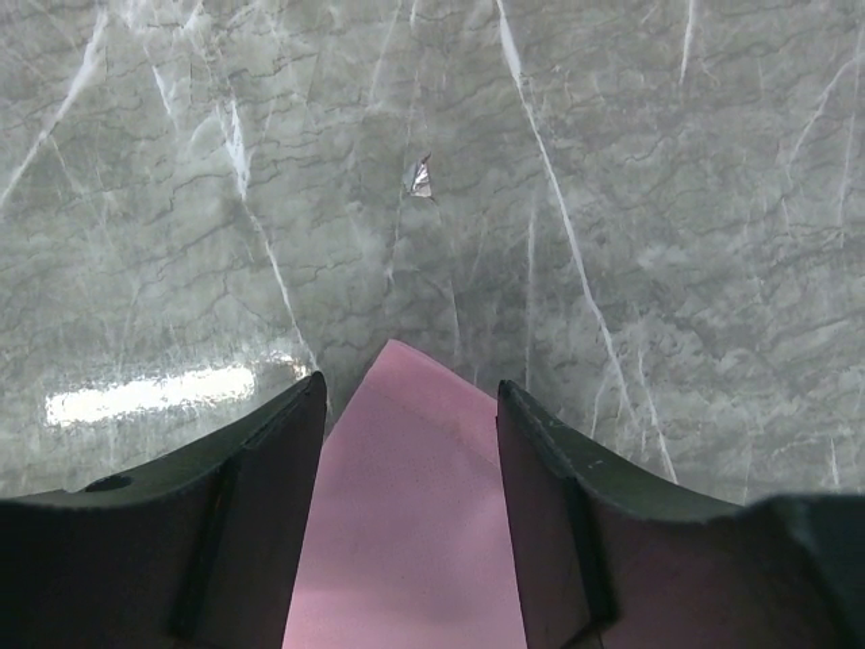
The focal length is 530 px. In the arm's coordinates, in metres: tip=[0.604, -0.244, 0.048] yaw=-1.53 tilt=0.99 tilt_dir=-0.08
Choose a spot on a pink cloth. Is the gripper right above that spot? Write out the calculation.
Pink cloth: pixel (407, 568)
Spot straight below the gripper: (399, 389)
Error right in the picture: about 0.004 m
Error up in the picture: about -0.058 m
Picture right, in the arm's axes = (cos(yaw), sin(yaw)) = (cos(-1.53), sin(-1.53)) = (0.041, -0.999)
Picture up, in the arm's axes = (-sin(yaw), cos(yaw)) = (0.999, 0.041)
Move = error right * picture right + error up * picture up = 0.004 * (0.041, -0.999) + (-0.058) * (0.999, 0.041) = (-0.058, -0.006) m
Target = tip + move = (0.604, -0.244) + (-0.058, -0.006) = (0.546, -0.250) m
Distance to move = sqrt((-0.058)^2 + (-0.006)^2) = 0.058 m
Lined up (within 0.02 m)? 0.058 >= 0.02, so no
